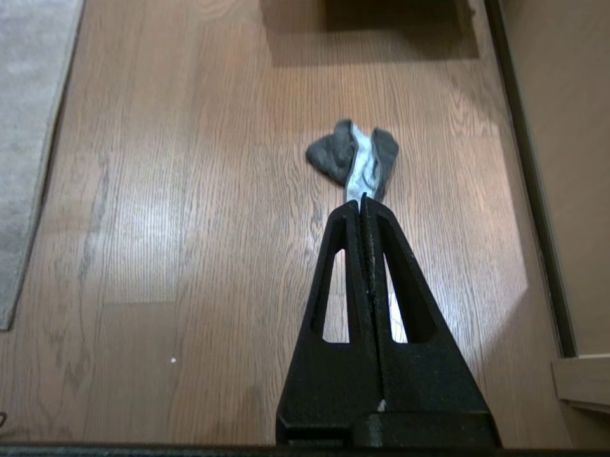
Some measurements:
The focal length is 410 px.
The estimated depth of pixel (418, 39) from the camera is 88.1 centimeters.
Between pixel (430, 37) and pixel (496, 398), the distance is 74.0 centimeters.
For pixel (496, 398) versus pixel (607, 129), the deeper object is pixel (496, 398).
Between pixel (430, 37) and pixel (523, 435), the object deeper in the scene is pixel (430, 37).
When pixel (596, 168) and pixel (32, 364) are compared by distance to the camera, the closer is pixel (596, 168).
